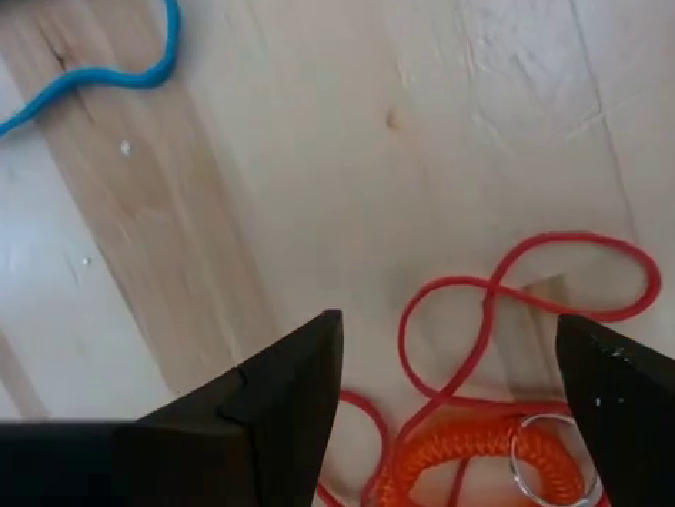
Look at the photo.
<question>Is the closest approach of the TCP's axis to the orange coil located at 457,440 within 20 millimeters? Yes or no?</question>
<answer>No</answer>
